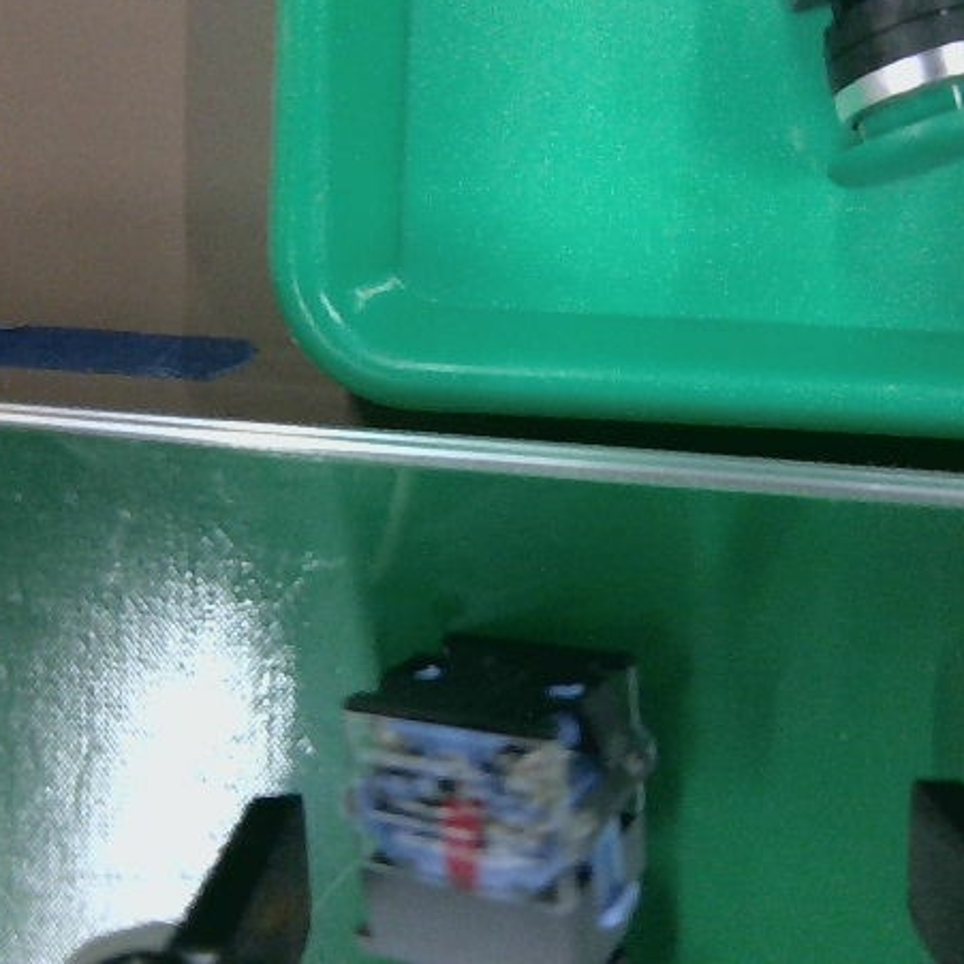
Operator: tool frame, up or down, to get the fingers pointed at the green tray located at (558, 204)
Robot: up
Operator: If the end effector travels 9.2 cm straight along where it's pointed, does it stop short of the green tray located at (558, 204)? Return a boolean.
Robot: false
